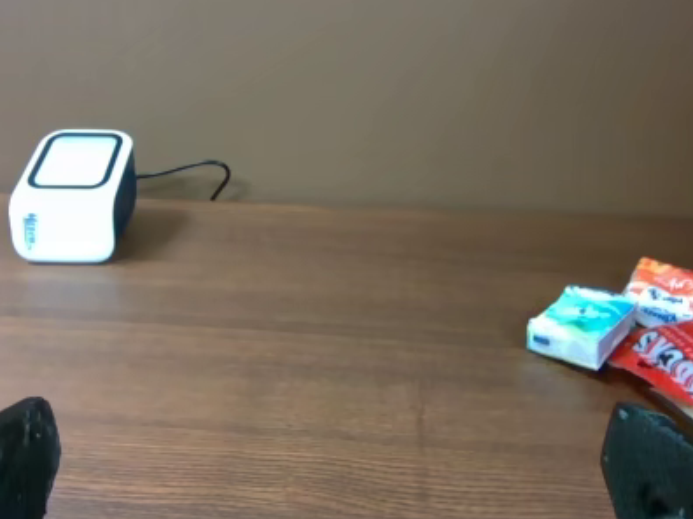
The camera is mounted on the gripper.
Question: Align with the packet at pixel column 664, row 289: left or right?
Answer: right

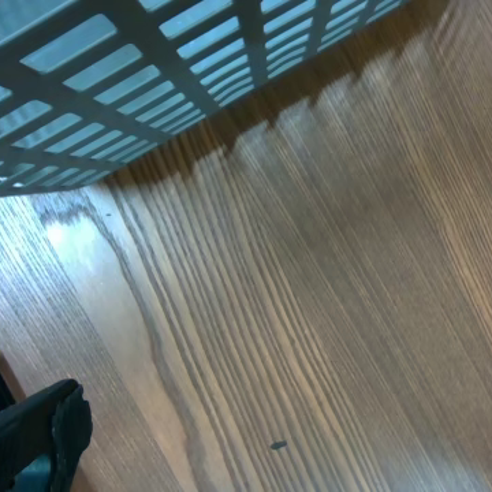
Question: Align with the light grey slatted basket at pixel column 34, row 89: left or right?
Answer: left

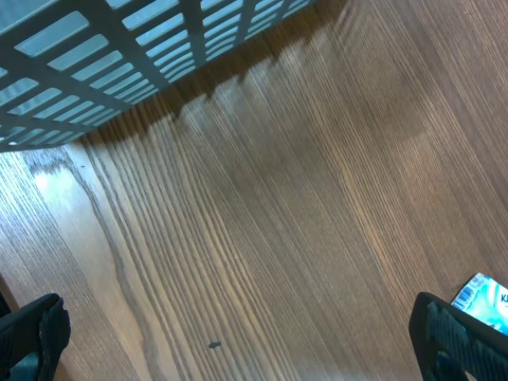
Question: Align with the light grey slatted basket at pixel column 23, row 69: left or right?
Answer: left

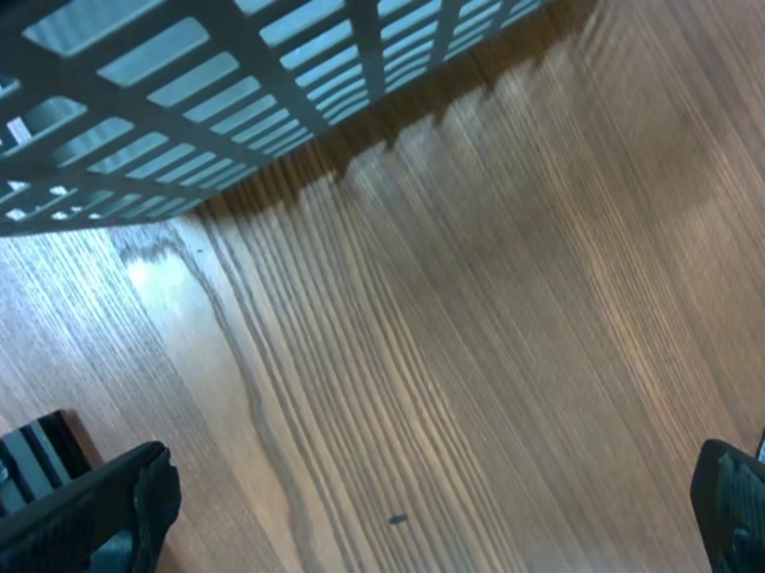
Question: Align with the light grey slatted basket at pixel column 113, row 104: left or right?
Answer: left

